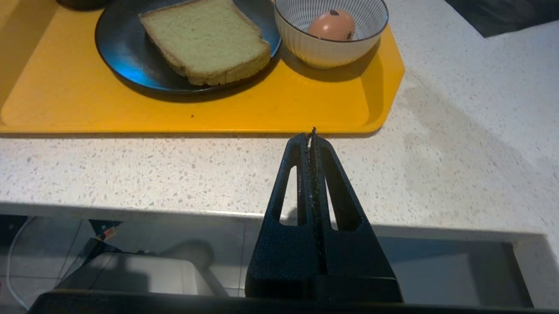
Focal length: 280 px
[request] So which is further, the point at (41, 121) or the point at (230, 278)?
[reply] point at (230, 278)
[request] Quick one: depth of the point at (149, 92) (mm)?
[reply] 289
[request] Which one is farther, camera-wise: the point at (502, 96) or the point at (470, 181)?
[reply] point at (502, 96)
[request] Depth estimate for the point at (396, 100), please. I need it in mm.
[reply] 312
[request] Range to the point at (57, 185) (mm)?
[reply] 237
